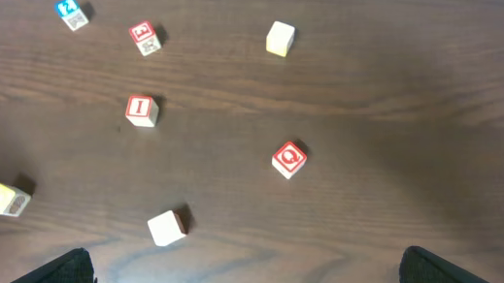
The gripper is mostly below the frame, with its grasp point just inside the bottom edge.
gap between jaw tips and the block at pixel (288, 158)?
Around 288 mm, I'd say.
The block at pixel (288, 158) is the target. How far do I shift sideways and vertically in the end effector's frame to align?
Move the gripper 54 mm right and 87 mm down.
